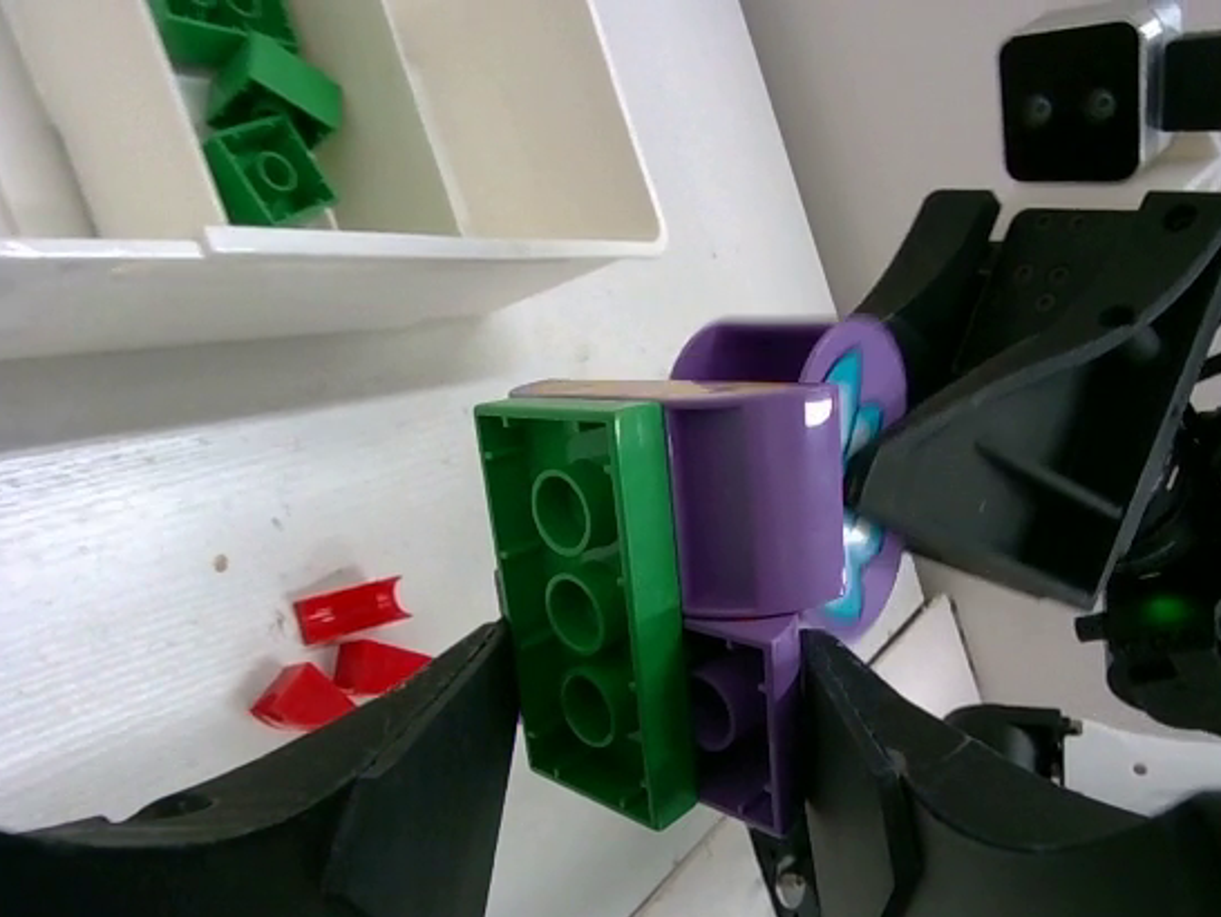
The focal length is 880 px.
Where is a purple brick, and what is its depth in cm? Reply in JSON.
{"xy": [741, 660], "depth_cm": 13.1}
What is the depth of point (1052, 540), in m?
0.203
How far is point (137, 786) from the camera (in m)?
0.247
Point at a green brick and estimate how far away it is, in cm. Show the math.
Pixel: (573, 468)
Opposite edges: (568, 401), (609, 806)
Size in the image = sqrt((609 - 568)^2 + (806 - 401)^2) = 407 px
True size ≈ 6.3 cm
Distance = focal length * true size / size in the image = 880 * 6.3 / 407 = 13.6 cm
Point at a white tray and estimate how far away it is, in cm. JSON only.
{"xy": [484, 166], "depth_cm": 38.5}
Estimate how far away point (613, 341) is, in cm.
47.2
